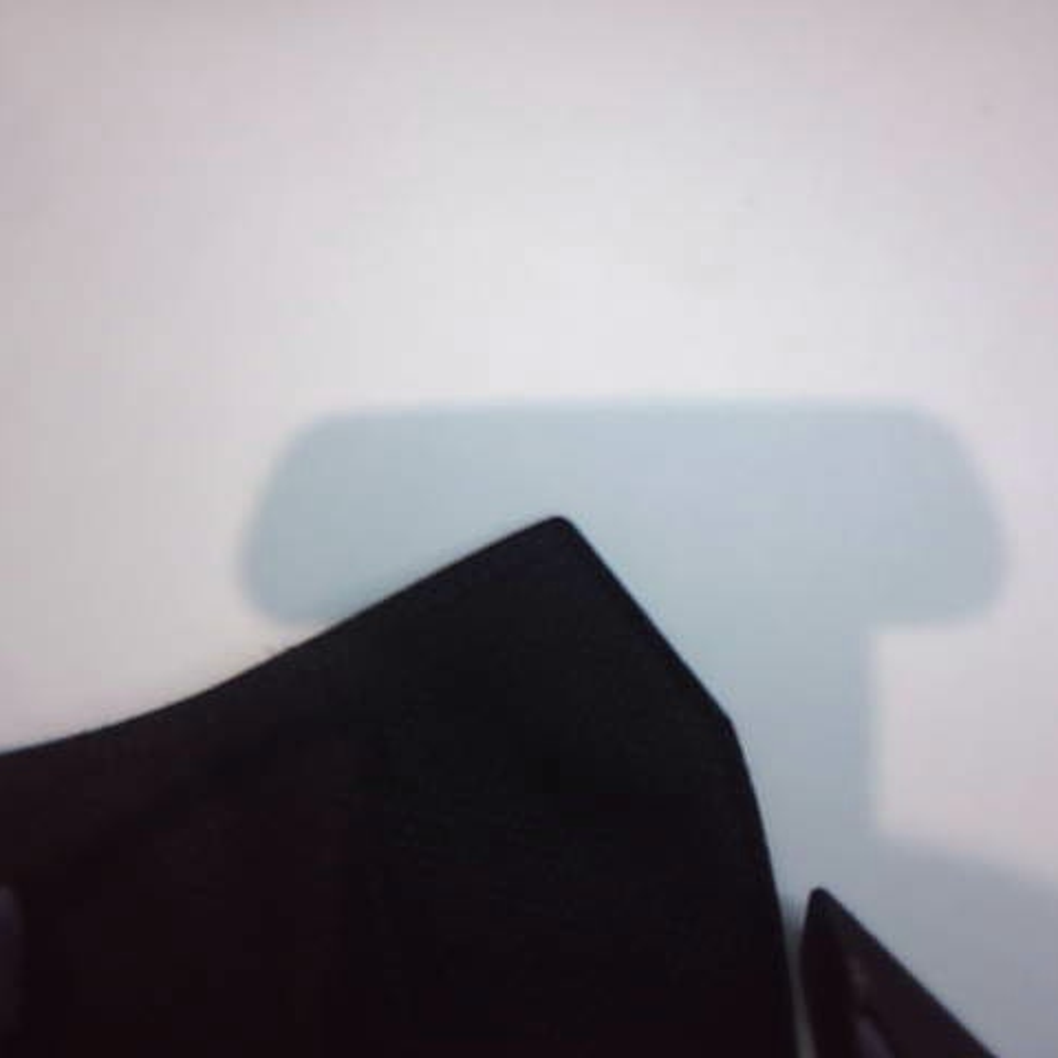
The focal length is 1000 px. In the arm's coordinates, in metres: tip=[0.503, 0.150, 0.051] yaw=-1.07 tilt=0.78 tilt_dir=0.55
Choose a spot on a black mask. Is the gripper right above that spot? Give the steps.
Black mask: pixel (336, 838)
Where the gripper would land: (413, 910)
Gap right in the picture ≈ -0.008 m
Gap up in the picture ≈ 0.007 m
Picture right, in the arm's axes = (cos(yaw), sin(yaw)) = (cos(-1.07), sin(-1.07)) = (0.480, -0.877)
Picture up, in the arm's axes = (-sin(yaw), cos(yaw)) = (0.877, 0.480)
Move = gap right · picture right + gap up · picture up = -0.008 · (0.480, -0.877) + 0.007 · (0.877, 0.480) = (0.002, 0.010) m
Goal = tip + move = (0.503, 0.150) + (0.002, 0.010) = (0.505, 0.160) m
Distance to move = √(0.002² + 0.010²) = 0.010 m
Lined up (within 0.02 m)? 0.010 < 0.02, so yes
